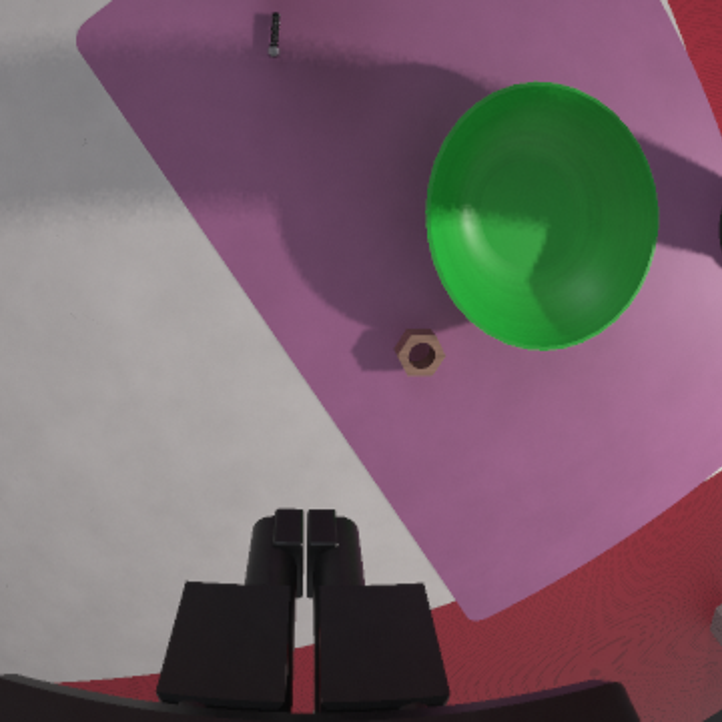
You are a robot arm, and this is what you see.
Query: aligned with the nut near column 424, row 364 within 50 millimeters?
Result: no
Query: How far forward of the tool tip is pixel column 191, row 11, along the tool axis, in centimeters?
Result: 24.9 centimeters along the approach axis.
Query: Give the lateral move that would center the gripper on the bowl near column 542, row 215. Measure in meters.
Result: It comes to 0.177 meters right.
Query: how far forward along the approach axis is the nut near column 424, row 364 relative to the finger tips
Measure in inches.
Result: Something like 9.4 inches.
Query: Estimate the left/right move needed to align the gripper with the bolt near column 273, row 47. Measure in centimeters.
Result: 2.3 centimeters left.
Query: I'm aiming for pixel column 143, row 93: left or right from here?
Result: Left, no doubt.
